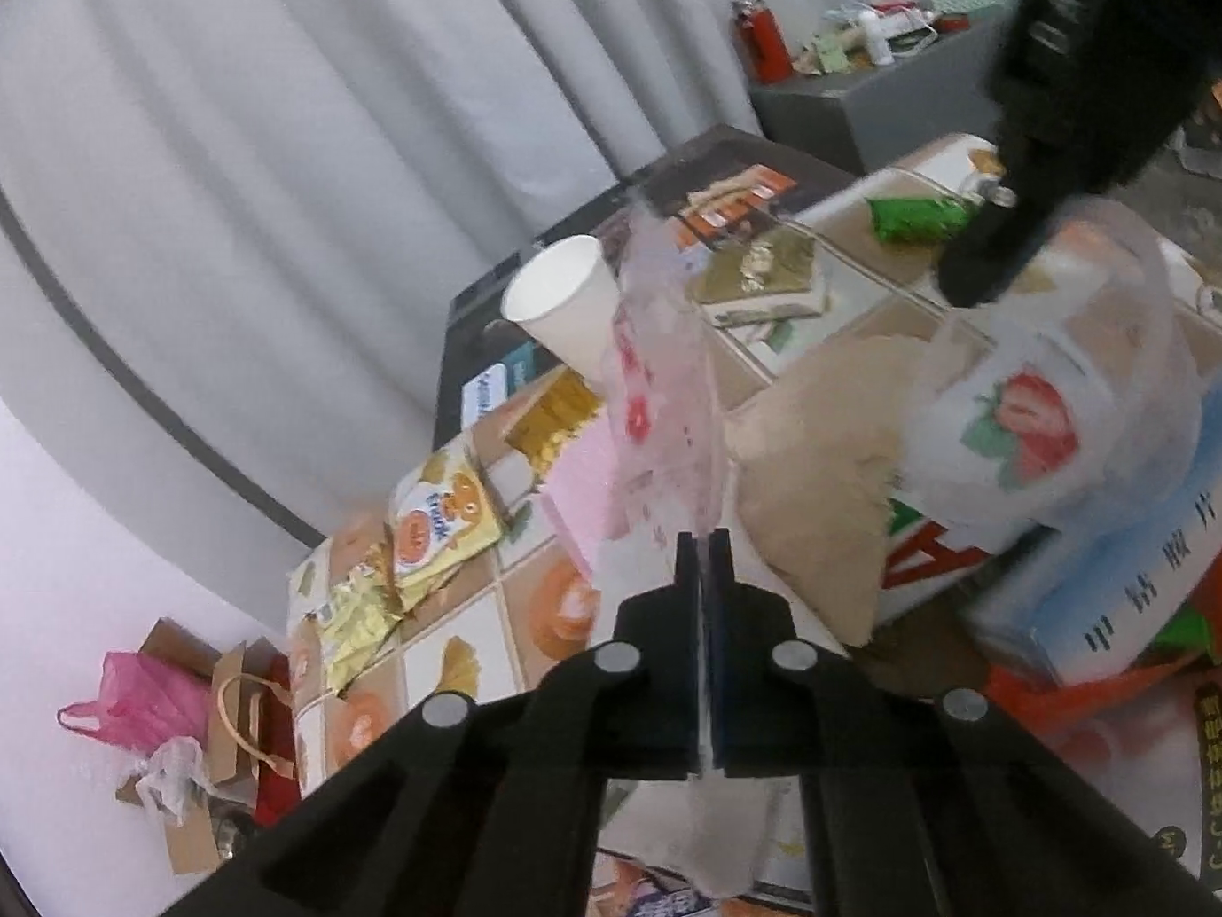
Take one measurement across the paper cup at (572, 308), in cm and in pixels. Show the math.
Physical span ≈ 6.5 cm
Edges: (544, 346), (606, 265)
Span in pixels = √((606 - 544)² + (346 - 265)²) = 102 px
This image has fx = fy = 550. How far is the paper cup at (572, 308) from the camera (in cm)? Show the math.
Distance from the camera = focal length × physical span / span in pixels = 550 × 6.5 / 102 = 35.0 cm
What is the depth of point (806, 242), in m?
0.332
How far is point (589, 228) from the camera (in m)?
0.743
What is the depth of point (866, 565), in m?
0.158
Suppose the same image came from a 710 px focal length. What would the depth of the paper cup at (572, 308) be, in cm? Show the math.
Distance from the camera = focal length × physical span / span in pixels = 710 × 6.5 / 102 = 45.2 cm
